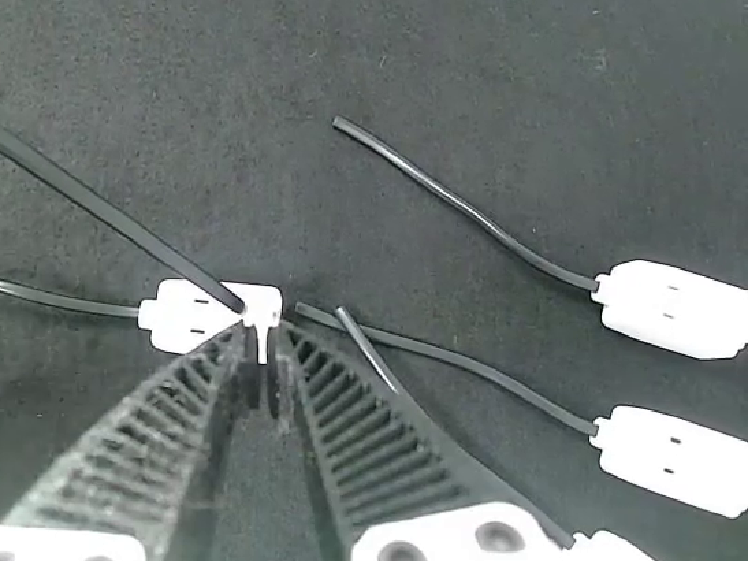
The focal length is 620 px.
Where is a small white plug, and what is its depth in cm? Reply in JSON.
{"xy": [695, 464], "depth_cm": 22.1}
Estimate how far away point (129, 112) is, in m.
0.28
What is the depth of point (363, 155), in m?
0.28
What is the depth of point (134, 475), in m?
0.09
